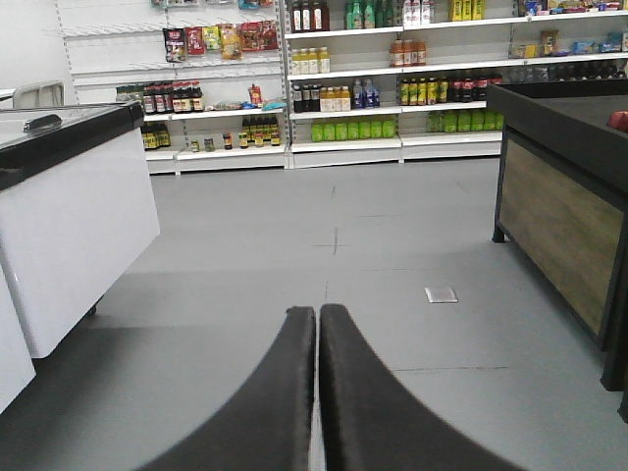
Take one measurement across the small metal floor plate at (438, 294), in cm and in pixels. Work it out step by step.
Actual span: about 11.6 cm
Endpoints: (426, 294), (455, 294)
Apparent span = 455 - 426 = 29 px
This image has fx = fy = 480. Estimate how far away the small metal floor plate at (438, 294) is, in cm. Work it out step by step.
Distance = focal length * actual span / apparent span = 480 * 11.6 / 29 = 192.0 cm
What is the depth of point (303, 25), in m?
3.674
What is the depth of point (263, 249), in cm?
251.2
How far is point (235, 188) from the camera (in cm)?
356.0
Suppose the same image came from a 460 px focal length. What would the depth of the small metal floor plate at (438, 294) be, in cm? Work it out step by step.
Distance = focal length * actual span / apparent span = 460 * 11.6 / 29 = 184.0 cm
